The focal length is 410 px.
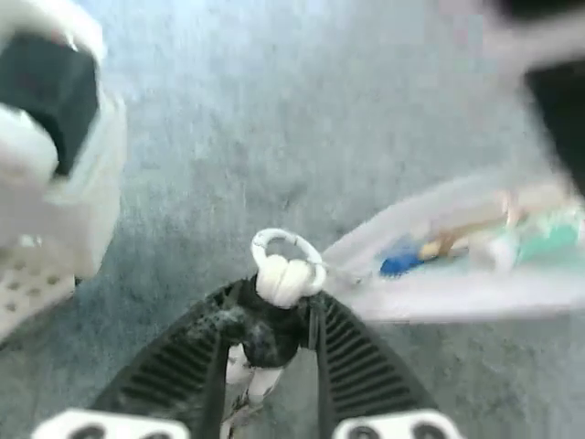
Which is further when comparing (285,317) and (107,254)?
(107,254)

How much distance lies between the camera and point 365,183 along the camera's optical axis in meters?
0.321

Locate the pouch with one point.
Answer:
(457,293)

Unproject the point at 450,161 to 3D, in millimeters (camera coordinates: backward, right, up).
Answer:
(-369, 134, 53)

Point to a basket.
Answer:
(27, 275)

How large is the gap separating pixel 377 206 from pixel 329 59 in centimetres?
17.2

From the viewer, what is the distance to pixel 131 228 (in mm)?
248

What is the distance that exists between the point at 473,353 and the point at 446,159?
0.171 metres

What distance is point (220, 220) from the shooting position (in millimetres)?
268

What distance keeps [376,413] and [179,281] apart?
0.182 metres

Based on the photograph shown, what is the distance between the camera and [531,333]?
0.298m

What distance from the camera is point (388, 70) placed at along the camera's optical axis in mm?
428

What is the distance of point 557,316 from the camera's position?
31.4cm

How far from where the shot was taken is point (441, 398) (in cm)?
25.4

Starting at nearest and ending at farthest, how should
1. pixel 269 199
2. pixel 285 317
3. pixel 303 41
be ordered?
1. pixel 285 317
2. pixel 269 199
3. pixel 303 41

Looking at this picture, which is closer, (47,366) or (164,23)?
(47,366)

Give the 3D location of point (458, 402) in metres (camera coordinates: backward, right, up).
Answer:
(-0.256, 0.097, -0.113)

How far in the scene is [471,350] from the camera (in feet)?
0.905

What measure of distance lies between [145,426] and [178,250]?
18.4cm
